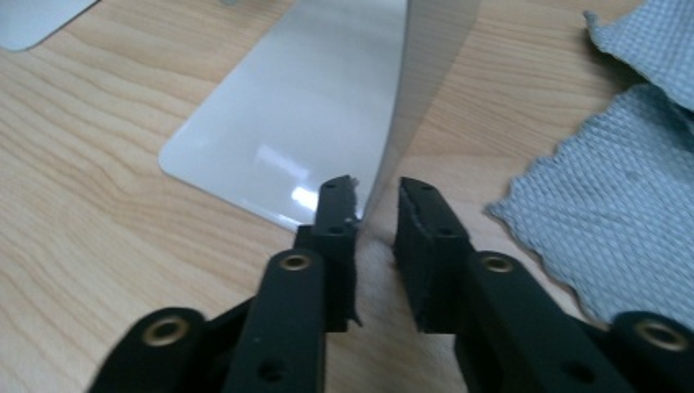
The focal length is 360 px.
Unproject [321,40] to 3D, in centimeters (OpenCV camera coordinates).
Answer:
(-1.2, -7.4, 16.9)

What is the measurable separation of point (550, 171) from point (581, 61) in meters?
0.06

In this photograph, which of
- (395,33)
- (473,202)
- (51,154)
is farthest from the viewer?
(395,33)

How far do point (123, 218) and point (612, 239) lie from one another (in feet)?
0.54

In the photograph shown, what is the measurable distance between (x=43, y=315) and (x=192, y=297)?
47 mm

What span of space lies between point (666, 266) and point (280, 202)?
123mm

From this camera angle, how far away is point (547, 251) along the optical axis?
0.11 metres

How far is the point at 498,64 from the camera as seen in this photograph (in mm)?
154

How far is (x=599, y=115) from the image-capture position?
0.439 ft

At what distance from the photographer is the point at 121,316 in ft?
0.35

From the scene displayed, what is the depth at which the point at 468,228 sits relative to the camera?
117 millimetres

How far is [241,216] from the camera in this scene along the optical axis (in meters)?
0.12

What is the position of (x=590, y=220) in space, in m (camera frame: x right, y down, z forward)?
(0.080, 0.008, 0.115)

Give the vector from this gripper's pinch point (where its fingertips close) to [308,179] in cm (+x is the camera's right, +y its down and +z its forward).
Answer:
(-2.3, -1.3, 1.7)

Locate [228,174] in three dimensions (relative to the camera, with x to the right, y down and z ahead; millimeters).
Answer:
(-44, -8, 133)

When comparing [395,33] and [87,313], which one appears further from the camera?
[395,33]

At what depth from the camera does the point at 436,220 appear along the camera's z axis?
7.9 cm

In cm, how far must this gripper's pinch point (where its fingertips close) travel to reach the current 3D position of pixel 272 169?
4.5

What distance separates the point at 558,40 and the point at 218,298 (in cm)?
17.8

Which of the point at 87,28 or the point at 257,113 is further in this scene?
the point at 87,28

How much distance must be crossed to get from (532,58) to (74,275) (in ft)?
0.64

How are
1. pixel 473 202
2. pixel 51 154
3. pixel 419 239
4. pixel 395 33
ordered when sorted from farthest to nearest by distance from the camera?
1. pixel 395 33
2. pixel 51 154
3. pixel 473 202
4. pixel 419 239

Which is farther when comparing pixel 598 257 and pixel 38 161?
pixel 38 161

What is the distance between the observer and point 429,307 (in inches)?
3.03

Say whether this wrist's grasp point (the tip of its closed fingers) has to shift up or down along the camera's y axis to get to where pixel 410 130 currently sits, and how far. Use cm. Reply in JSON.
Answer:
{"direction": "up", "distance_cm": 3.1}

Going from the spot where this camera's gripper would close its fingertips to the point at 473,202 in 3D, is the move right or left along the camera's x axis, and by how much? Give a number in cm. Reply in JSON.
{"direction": "right", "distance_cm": 3.5}

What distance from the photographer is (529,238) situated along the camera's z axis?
0.11 m
